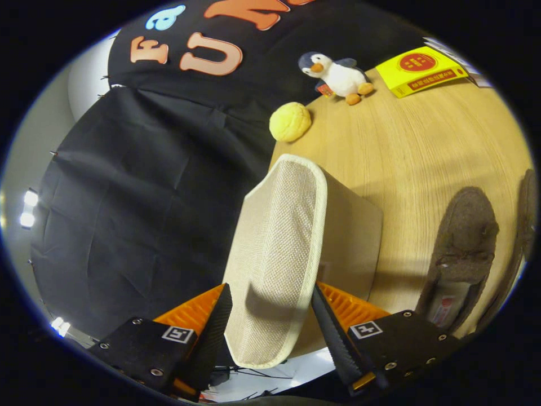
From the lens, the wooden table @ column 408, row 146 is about 10.5 in away.
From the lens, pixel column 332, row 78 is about 15.1 in away.
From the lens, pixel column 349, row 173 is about 15.4 in away.
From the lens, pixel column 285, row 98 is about 32.4 in away.
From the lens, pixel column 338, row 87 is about 15.7 in away.
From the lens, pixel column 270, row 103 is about 35.0 in away.
